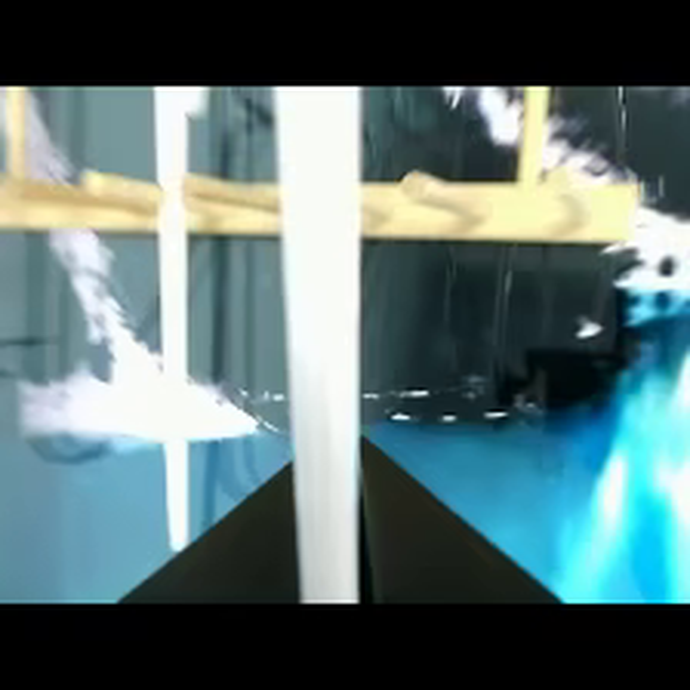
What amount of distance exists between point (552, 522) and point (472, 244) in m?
0.121

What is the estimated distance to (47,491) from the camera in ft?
1.389

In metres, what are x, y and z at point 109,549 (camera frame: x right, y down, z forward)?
(-0.117, 0.106, 0.406)

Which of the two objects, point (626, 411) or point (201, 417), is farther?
point (201, 417)

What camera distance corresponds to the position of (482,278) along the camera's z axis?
316 millimetres

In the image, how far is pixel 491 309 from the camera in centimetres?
31.5

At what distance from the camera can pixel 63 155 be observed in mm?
410

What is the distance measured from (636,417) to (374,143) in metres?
0.161

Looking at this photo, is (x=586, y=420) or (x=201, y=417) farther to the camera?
(x=201, y=417)

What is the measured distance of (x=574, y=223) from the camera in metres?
0.296

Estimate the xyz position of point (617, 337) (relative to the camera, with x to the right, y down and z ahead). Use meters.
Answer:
(0.118, -0.008, 0.295)

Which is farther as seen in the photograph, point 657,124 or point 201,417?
point 201,417

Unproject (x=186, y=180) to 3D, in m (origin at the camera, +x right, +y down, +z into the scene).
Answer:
(-0.068, -0.088, 0.370)

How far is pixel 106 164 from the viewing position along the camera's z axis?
1.306 feet

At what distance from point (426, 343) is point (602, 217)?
0.088m

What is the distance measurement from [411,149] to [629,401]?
14.1cm

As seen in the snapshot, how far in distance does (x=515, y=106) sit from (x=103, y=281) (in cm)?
22.9

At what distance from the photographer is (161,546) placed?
39.1 cm

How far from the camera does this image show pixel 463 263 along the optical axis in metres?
0.318

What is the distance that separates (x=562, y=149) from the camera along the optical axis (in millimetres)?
299

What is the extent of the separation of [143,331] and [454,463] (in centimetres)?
17.7
